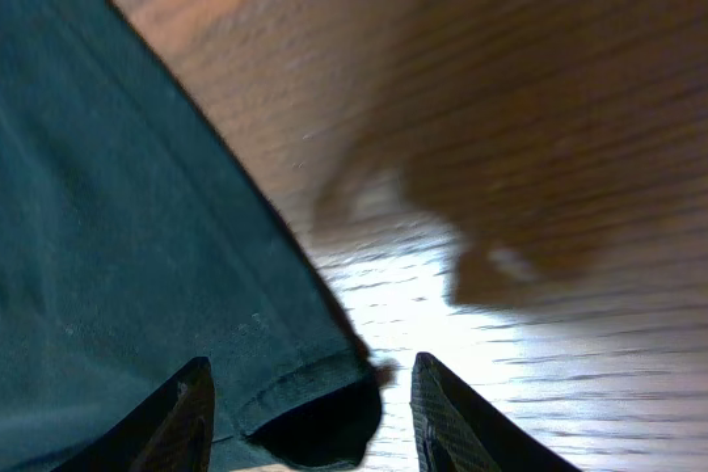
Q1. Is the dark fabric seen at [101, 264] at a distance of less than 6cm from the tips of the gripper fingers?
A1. No.

